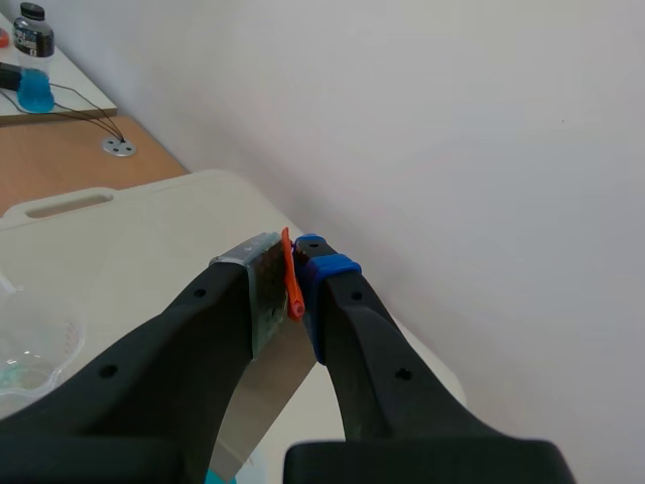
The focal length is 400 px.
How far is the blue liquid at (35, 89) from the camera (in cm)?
87.6
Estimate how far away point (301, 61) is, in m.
0.70
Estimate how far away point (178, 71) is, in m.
0.89
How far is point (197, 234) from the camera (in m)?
0.55
